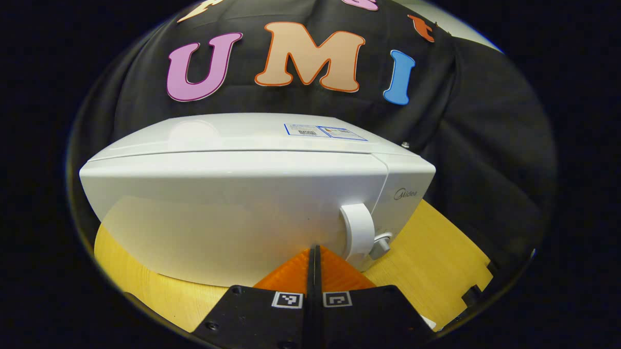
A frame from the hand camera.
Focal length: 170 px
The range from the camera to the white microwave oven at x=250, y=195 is nine centimetres.
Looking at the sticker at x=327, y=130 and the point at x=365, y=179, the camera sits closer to the point at x=365, y=179.
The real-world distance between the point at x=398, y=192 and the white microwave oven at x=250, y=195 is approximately twelve centimetres.
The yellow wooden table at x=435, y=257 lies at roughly twenty-seven centimetres from the camera.
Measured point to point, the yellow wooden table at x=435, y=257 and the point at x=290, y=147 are forty-four centimetres apart.
